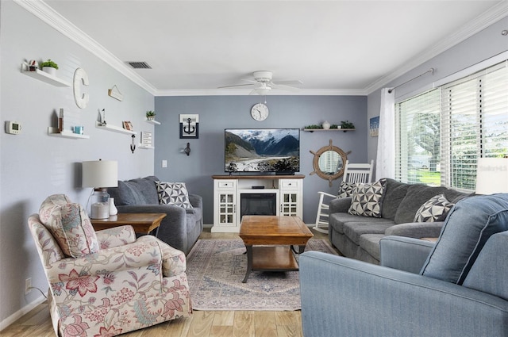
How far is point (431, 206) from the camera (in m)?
2.945
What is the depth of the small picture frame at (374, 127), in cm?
551.2
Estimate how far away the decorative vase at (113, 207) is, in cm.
313.5
